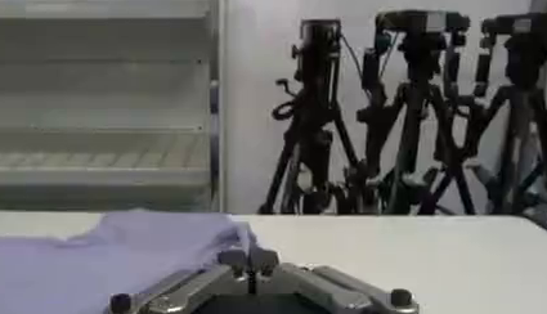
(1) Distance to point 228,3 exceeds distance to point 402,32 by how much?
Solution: 27.4 centimetres
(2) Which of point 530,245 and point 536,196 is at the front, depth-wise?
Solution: point 530,245
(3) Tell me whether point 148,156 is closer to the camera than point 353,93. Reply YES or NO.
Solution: YES
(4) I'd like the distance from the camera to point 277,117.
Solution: 123.7 centimetres
